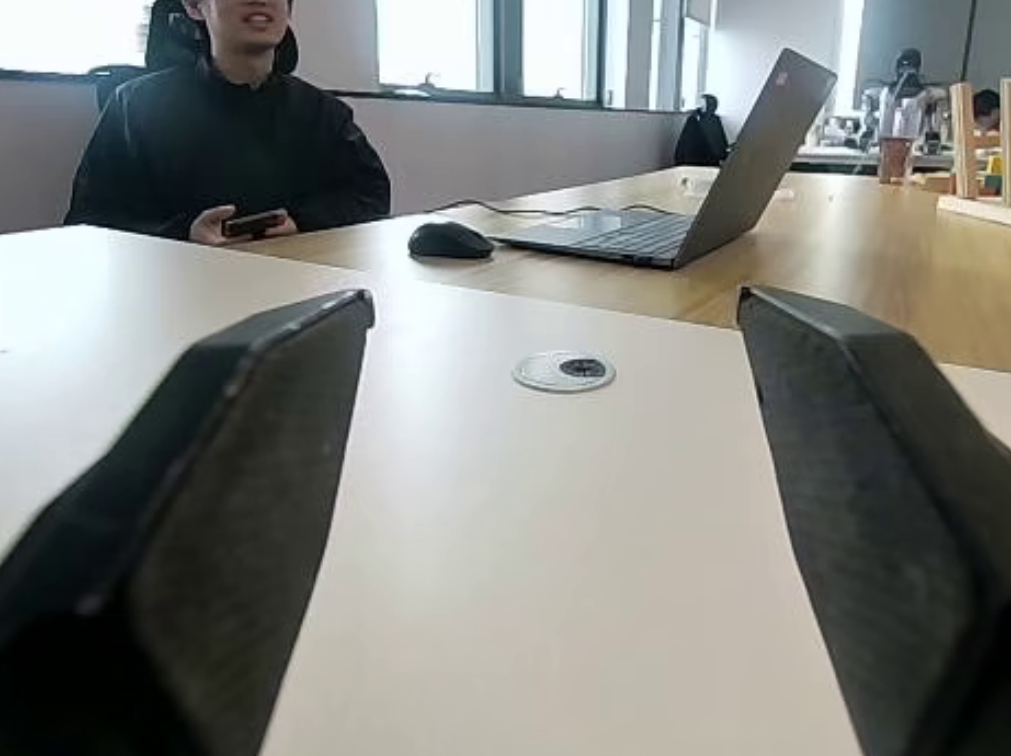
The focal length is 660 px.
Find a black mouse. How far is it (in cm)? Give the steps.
Location: (444, 239)
Edge pixels: (411, 239), (487, 239)
Size in pixels = 487 − 411 = 76 px
True size ≈ 8.9 cm
Distance from the camera = focal length × true size / size in pixels = 660 × 8.9 / 76 = 77.3 cm
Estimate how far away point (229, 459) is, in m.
0.06
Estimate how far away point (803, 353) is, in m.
0.08
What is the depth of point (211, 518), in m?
0.06
